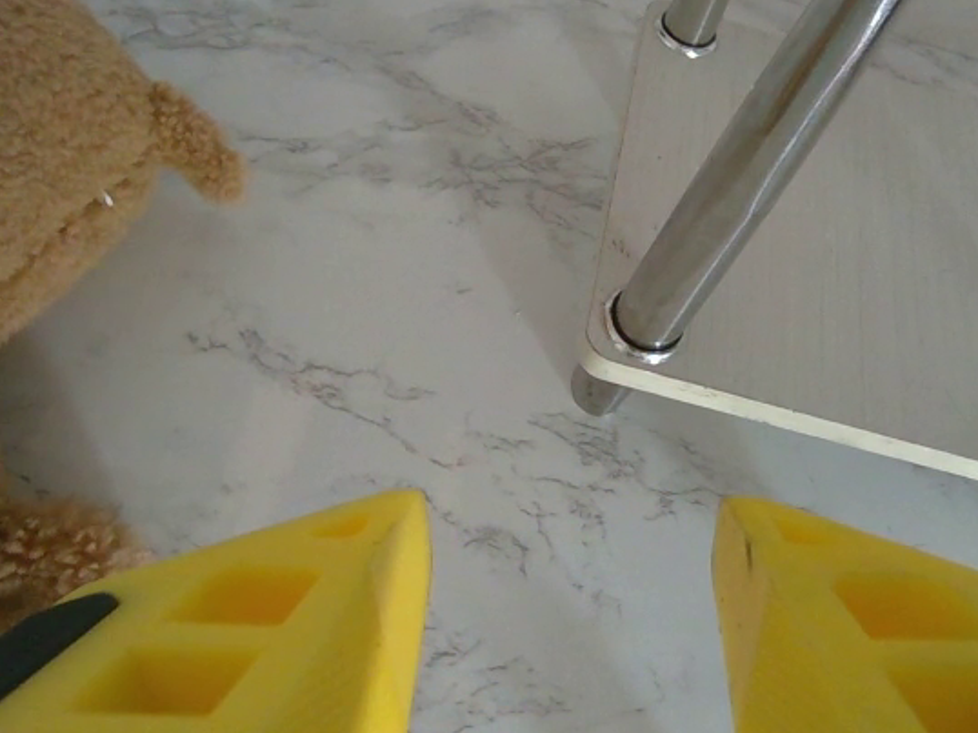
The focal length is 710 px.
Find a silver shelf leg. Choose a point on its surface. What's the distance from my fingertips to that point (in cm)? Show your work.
Where the fingertips would meet: at (575, 531), depth ≈ 9.5 cm
Silver shelf leg: at (782, 117), depth ≈ 15.7 cm
Forward = object depth − fingertip depth = 15.7 − 9.5 = 6.2 cm
Right of the fingertips ≈ 4.6 cm
Down from the fingertips ≈ -7.2 cm
Distance = √(forward² + right² + down²) = √(6.2² + 4.6² + (-7.2)²) = 10.6 cm
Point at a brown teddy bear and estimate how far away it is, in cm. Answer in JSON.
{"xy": [84, 131], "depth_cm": 22.4}
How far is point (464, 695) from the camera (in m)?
0.242
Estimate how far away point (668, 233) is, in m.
0.207
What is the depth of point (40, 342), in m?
0.264
